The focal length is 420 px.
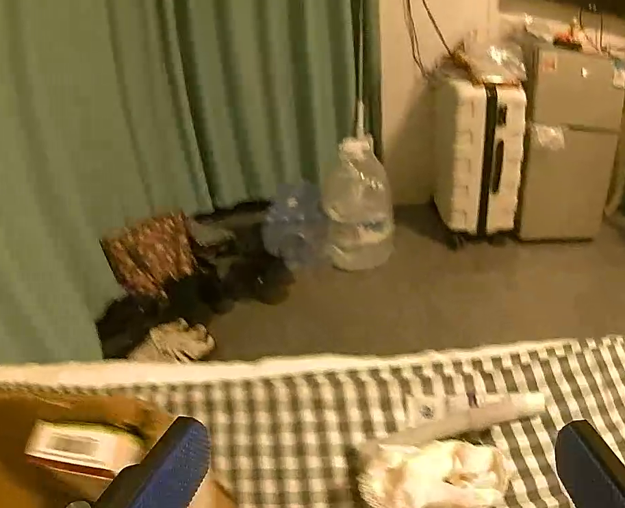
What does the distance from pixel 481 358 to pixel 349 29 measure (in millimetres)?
1616

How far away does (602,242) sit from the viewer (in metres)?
1.519

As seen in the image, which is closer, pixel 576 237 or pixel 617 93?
pixel 617 93

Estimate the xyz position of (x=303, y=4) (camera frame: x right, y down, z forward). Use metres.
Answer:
(-0.076, -1.044, 1.545)

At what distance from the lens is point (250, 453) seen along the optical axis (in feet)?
0.997

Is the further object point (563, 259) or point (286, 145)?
point (286, 145)

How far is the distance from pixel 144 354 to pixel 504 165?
4.460ft

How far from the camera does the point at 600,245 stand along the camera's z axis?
1.502 m

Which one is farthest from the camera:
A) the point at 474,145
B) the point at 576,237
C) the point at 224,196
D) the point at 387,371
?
the point at 224,196

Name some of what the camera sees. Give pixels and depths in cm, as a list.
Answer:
- white tube [484, 413]: 28.8 cm
- crumpled white bag [432, 477]: 23.4 cm

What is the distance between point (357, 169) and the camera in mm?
1366

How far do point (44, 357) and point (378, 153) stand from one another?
1.518m

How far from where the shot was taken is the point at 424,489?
229 millimetres

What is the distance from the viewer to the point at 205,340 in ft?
3.971

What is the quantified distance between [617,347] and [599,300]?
3.846 ft

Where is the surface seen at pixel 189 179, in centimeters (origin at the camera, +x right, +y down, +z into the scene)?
(-58.7, -35.9, 192.1)

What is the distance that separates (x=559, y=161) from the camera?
4.406 feet

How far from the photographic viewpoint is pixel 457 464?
240 millimetres
